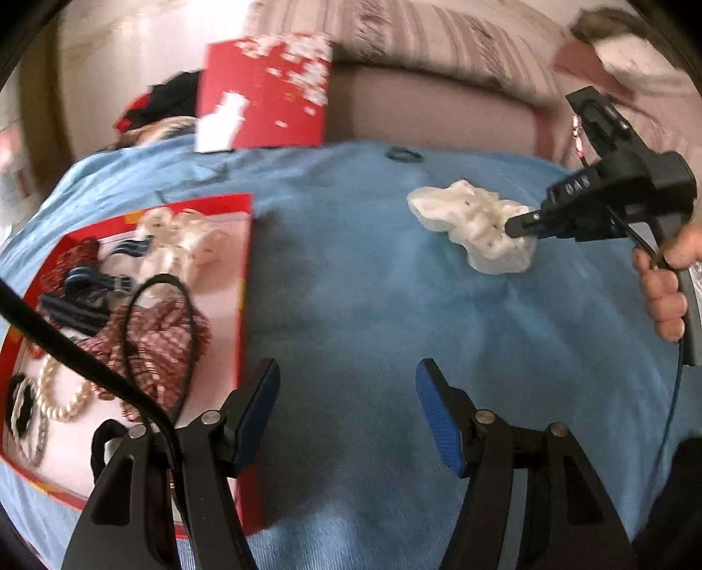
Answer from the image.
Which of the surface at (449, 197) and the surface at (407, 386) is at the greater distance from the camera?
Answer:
surface at (449, 197)
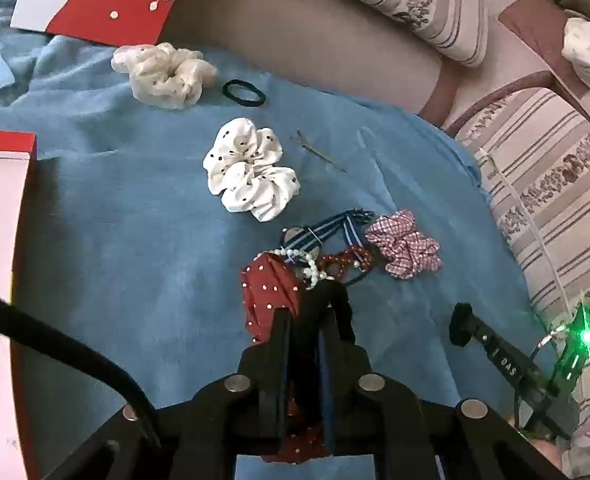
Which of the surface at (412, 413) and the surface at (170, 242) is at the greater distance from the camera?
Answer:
surface at (170, 242)
